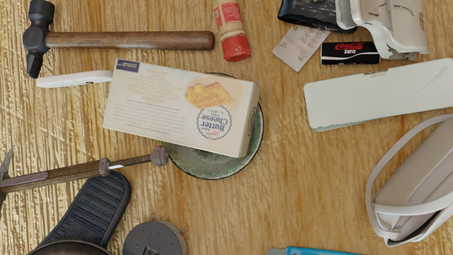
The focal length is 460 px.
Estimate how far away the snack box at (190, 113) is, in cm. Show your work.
Opposite edges: (109, 90), (253, 121)
Real size across the view ~ 21.0 cm
Size in pixels = sqrt((253 - 109)**2 + (121 - 90)**2) = 147 px
Depth = focal length * real size / size in pixels = 460 * 21.0 / 147 = 65.7 cm
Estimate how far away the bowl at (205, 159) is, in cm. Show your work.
Opposite edges: (169, 159), (264, 120)
Real size across the view ~ 15.3 cm
Size in pixels = sqrt((264 - 169)**2 + (159 - 120)**2) = 103 px
Depth = focal length * real size / size in pixels = 460 * 15.3 / 103 = 68.3 cm
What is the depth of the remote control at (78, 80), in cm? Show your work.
Opposite edges: (35, 84), (112, 74)
Real size across the view ~ 12.6 cm
Size in pixels = sqrt((112 - 35)**2 + (84 - 74)**2) = 78 px
Depth = focal length * real size / size in pixels = 460 * 12.6 / 78 = 74.3 cm
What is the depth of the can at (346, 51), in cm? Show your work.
Opposite edges: (320, 53), (378, 52)
Real size across the view ~ 8.1 cm
Size in pixels = sqrt((378 - 320)**2 + (53 - 52)**2) = 58 px
Depth = focal length * real size / size in pixels = 460 * 8.1 / 58 = 64.2 cm
